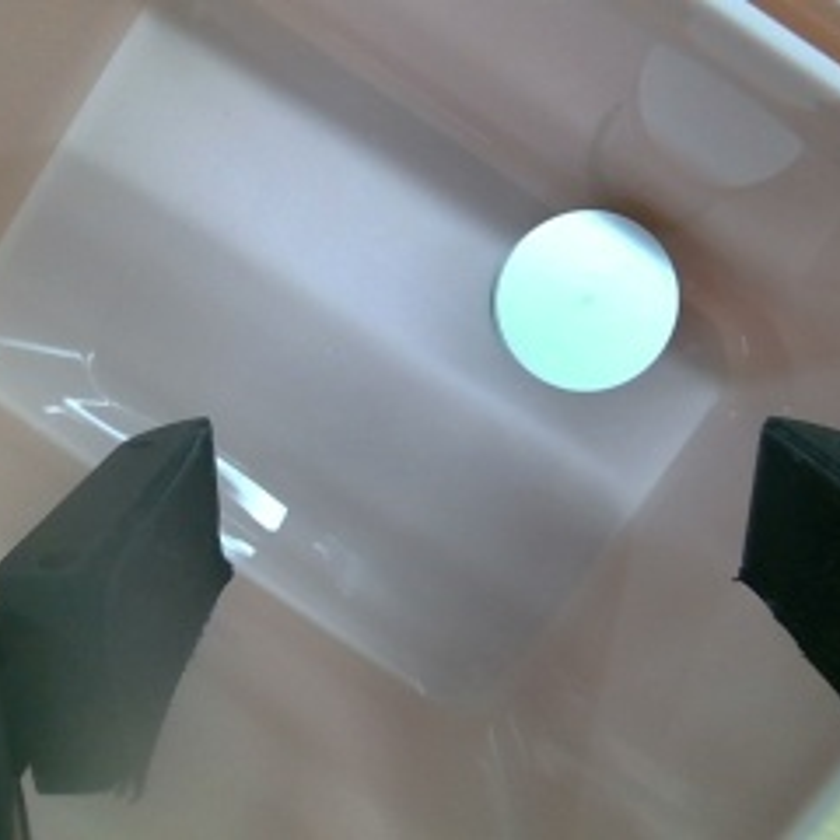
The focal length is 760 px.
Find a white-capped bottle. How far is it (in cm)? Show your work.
Pixel: (586, 302)
Edge pixels: (495, 301), (677, 301)
Apparent size = 677 − 495 = 182 px
Physical size ≈ 4.0 cm
Depth = focal length × physical size / apparent size = 760 × 4.0 / 182 = 16.7 cm
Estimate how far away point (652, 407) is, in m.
0.226
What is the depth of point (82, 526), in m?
0.072
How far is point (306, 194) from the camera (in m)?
0.225
